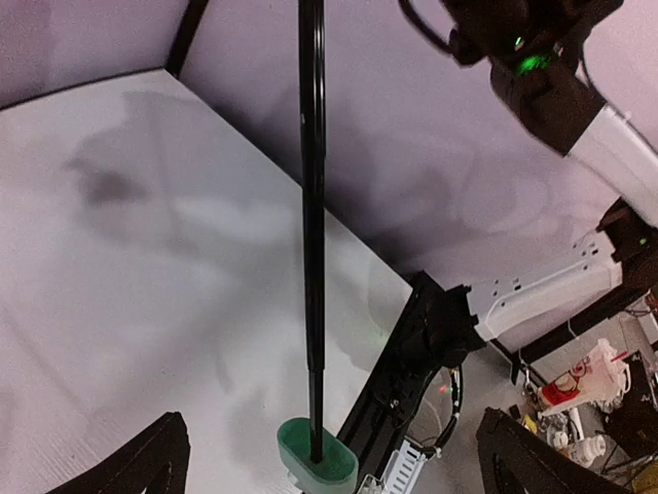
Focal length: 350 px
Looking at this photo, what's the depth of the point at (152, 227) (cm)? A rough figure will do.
43 cm
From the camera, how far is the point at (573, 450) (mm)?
492 mm
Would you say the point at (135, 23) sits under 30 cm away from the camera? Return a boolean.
false
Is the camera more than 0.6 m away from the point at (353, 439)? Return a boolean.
false
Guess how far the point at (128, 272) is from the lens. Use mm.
374 mm
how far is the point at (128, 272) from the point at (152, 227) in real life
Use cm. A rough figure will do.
8 cm
